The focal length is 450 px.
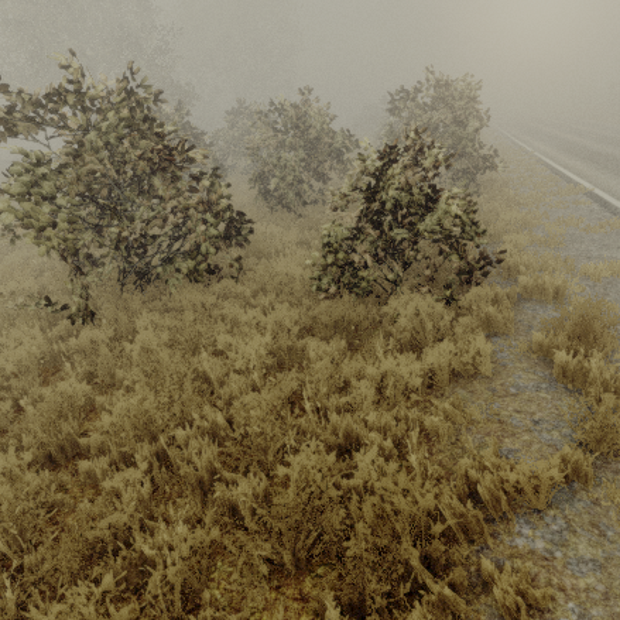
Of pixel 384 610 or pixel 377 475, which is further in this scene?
pixel 377 475

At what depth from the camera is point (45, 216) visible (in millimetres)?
5709

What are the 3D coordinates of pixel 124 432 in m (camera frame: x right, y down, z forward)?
(-1.67, 1.09, 4.16)

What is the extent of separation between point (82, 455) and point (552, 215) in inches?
427

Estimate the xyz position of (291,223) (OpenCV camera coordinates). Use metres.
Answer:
(-0.46, -2.18, 11.17)

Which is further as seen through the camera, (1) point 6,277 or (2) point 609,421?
(1) point 6,277

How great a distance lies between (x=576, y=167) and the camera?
15.6 meters

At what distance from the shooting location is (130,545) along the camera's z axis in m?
3.62

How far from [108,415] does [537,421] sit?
13.0 ft

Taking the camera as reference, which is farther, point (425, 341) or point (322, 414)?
point (425, 341)

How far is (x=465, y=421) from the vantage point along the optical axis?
4.48m

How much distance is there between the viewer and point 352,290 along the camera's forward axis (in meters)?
6.62

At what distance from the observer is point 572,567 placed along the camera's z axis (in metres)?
3.00

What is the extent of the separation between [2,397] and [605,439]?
6271 millimetres

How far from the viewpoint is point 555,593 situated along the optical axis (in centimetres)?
287

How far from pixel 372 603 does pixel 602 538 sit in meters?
1.67

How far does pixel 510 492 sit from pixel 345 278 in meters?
3.98

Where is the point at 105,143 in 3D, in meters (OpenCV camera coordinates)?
(-2.71, -2.22, 5.88)

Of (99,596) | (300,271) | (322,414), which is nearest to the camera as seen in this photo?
(99,596)

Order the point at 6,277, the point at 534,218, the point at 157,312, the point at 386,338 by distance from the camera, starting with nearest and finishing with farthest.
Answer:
1. the point at 386,338
2. the point at 157,312
3. the point at 6,277
4. the point at 534,218
